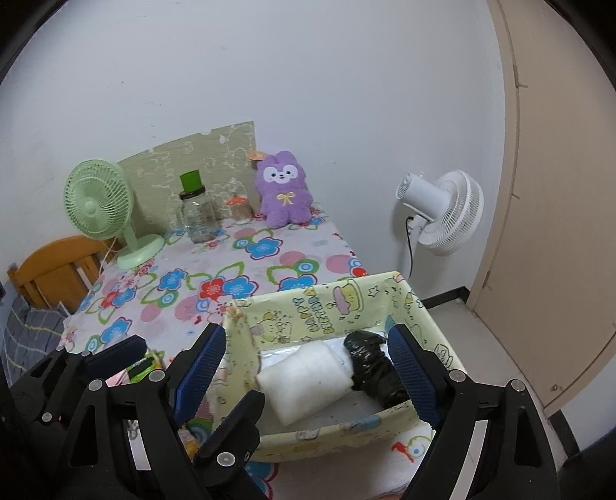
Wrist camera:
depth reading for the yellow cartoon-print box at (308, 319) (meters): 0.266
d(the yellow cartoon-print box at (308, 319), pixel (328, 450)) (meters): 0.148
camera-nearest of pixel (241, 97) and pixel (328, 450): pixel (328, 450)
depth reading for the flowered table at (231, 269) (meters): 0.478
